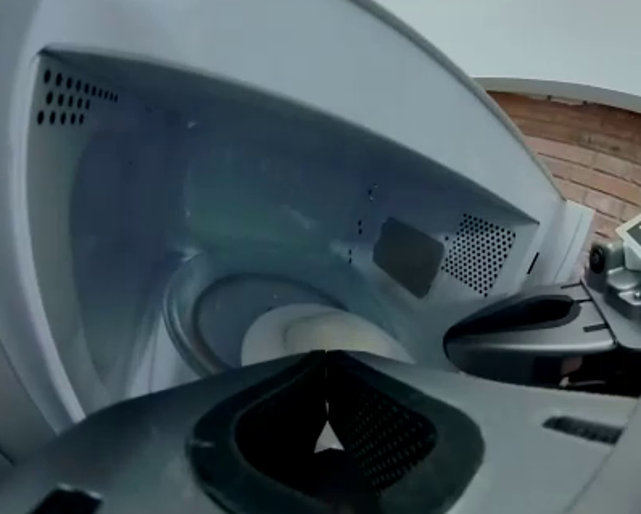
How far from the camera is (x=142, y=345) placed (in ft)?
0.533

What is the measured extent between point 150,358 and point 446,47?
121.0cm

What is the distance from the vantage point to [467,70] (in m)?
0.640

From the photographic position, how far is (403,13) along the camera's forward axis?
82.6 centimetres

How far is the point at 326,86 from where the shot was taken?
0.049 m

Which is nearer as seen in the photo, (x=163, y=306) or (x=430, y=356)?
(x=163, y=306)

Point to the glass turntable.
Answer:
(206,308)

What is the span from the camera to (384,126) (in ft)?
0.199

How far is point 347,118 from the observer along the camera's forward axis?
0.184 ft

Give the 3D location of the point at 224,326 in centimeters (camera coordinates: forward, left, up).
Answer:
(21.6, 8.8, -6.5)

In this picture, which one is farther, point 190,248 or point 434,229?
point 190,248

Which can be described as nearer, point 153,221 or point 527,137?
point 153,221

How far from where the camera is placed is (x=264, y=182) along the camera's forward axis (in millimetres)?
323

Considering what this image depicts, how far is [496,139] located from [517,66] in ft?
2.853

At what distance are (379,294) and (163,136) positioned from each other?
31.9 cm

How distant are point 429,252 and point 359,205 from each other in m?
0.152

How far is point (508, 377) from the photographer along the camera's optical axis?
0.116 meters

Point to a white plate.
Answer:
(322, 339)

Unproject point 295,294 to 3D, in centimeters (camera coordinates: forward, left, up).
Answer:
(29.9, 3.1, -4.6)
